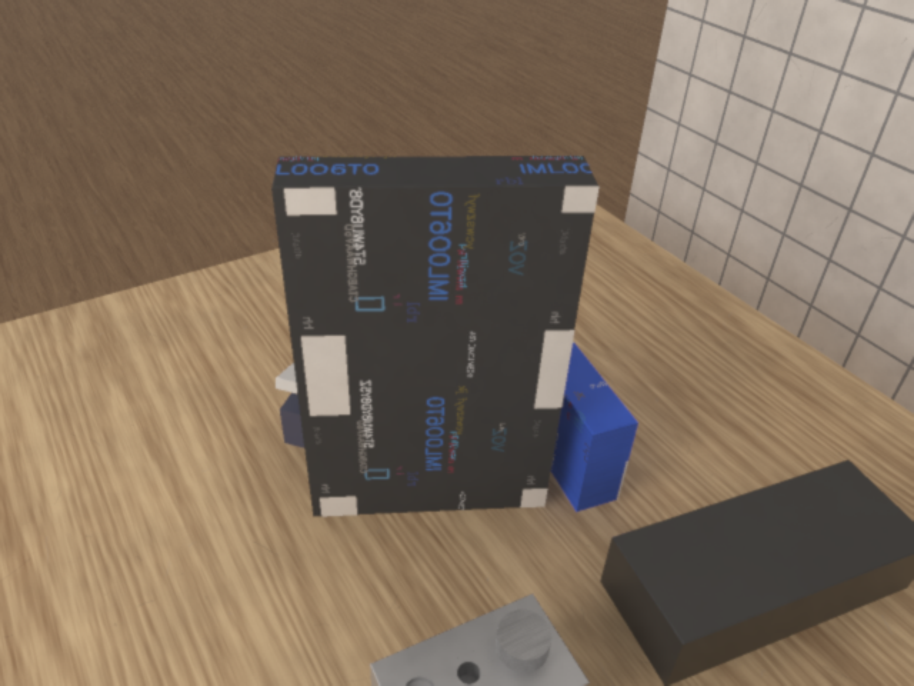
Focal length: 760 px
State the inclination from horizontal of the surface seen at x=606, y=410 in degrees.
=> 0
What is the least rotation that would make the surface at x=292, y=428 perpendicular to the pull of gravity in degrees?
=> 90
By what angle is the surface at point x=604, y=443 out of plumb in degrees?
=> 0
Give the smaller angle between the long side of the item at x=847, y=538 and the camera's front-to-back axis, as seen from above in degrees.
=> 67
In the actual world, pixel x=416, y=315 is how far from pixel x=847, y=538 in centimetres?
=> 27.9
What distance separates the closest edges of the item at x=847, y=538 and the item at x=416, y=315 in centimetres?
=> 6.3
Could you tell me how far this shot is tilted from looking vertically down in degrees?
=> 51
